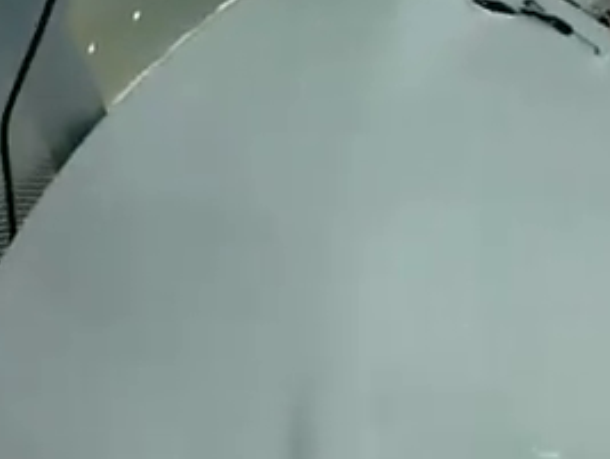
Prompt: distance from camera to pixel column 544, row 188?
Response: It's 36.8 cm away.

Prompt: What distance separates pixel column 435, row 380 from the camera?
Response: The camera is 21.1 cm from pixel column 435, row 380.

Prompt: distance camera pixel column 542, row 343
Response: Close to 24.5 cm.

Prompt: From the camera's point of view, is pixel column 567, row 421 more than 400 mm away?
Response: No.

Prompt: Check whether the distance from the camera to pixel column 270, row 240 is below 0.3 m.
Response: Yes.

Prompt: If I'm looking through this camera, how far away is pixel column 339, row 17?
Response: The camera is 48.8 cm from pixel column 339, row 17.

